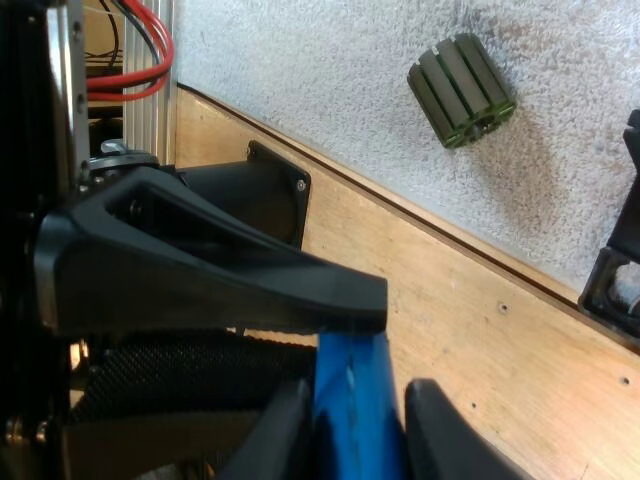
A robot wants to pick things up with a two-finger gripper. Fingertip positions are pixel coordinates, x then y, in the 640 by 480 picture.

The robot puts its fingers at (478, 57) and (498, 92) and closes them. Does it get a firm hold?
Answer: No

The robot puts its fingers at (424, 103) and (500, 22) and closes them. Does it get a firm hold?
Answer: Yes

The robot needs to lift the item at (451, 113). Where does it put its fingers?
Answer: [[452, 31], [499, 143]]

